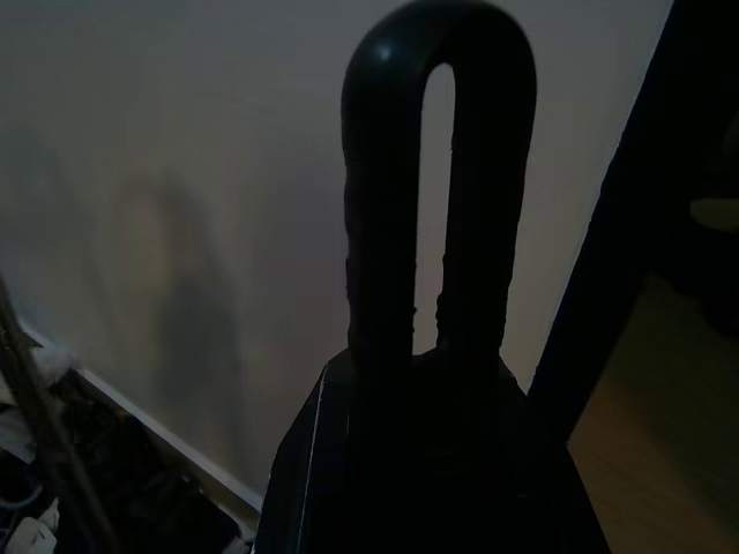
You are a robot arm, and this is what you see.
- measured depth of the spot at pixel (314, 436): 71 mm
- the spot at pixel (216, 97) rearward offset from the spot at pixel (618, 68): 132 mm
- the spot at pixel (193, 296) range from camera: 479 mm
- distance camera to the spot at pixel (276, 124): 333 mm
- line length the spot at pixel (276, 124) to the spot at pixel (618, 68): 216 mm
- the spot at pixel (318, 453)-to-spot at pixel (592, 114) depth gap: 163 mm
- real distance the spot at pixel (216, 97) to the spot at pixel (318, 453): 340 mm
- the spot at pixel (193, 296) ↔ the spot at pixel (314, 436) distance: 443 mm
